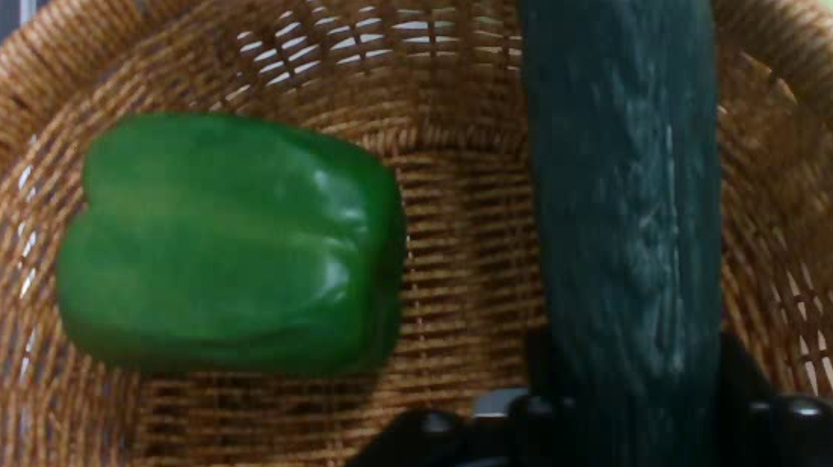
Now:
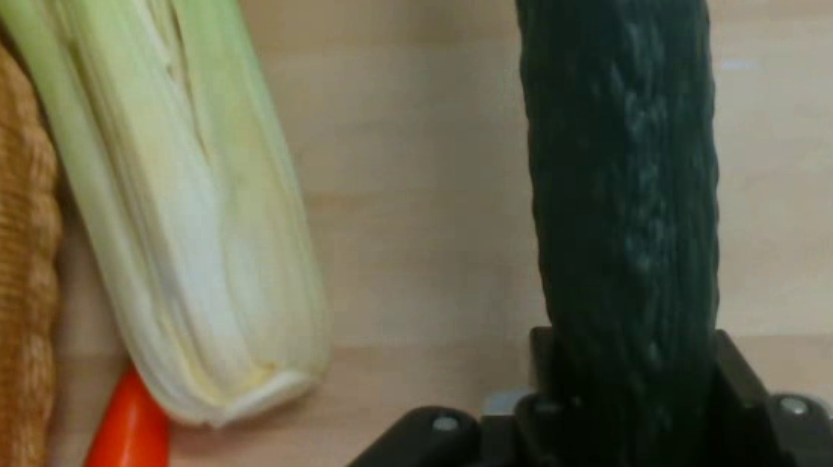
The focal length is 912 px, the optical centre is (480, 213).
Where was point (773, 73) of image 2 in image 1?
out of view
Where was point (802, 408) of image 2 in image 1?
on the gripper
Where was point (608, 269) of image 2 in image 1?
moved
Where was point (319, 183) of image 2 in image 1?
out of view
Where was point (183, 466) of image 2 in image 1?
out of view
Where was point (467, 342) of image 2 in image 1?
out of view
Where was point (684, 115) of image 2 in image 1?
moved
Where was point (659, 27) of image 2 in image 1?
moved
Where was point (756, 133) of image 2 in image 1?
out of view
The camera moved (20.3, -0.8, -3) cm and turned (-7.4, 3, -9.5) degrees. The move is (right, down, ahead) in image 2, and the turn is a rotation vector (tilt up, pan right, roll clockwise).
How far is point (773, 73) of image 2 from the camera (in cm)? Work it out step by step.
Same point in image 1: out of view, so can't triangulate
Estimated depth ~ 27.5 cm
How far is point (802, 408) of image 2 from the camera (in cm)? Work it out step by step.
Same point in image 1: it moves with the camera, so can't triangulate
Estimated depth ~ 13.6 cm
